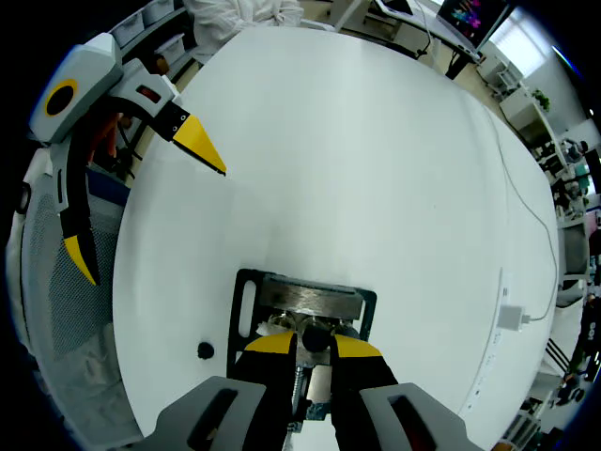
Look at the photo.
Looking at this photo, is the small round black rubber stopper near (316,331) or pixel (433,223) farther from where the picture was taken? pixel (433,223)
Pixel (398,92) or pixel (270,150), farther from camera? pixel (398,92)
When you look at this picture and think about how far things are from the camera, which would you say is nearer, pixel (254,281) or pixel (404,139)? pixel (254,281)
What's the camera's distance to pixel (197,178)? No need to be exact. Say it as you would aloud. nineteen centimetres
Does pixel (234,261) fall at a range of less than 30 centimetres from the camera? (yes/no) yes
How far do you reckon pixel (197,178) is from the small round black rubber stopper near (316,331)? No need to be exact. Say it as you would aloud. nineteen centimetres
